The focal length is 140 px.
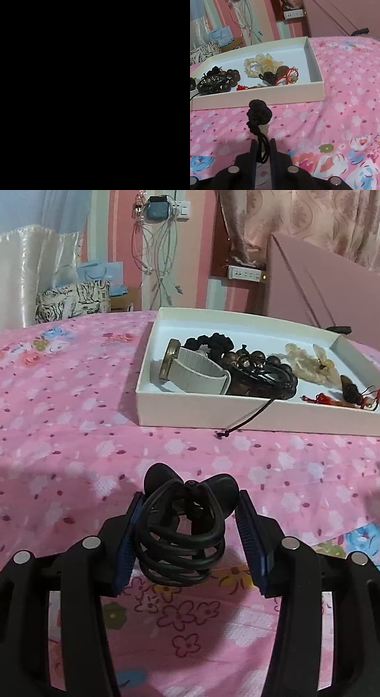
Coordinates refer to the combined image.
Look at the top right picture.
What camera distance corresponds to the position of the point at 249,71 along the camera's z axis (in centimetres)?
30.2

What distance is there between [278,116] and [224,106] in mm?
102

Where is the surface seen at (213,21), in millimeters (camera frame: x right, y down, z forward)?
(-572, -644, 961)

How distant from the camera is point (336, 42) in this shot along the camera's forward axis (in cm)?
38.2

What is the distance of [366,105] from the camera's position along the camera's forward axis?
178mm

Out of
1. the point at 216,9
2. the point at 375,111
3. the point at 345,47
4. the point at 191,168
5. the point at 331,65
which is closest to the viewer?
the point at 191,168

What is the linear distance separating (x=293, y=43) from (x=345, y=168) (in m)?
0.349

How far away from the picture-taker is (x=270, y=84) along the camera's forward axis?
10.48 inches

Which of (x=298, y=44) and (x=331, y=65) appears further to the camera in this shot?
(x=298, y=44)

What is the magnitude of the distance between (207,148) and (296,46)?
343 millimetres

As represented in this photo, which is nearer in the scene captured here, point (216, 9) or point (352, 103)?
point (352, 103)

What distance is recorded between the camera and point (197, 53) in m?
0.692

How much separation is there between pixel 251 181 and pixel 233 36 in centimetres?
119.7

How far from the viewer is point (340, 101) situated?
191 mm

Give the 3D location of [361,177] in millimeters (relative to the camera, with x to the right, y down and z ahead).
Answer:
(79, 76, 104)

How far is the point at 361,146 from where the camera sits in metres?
0.132

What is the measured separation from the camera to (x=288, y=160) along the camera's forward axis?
0.294 ft
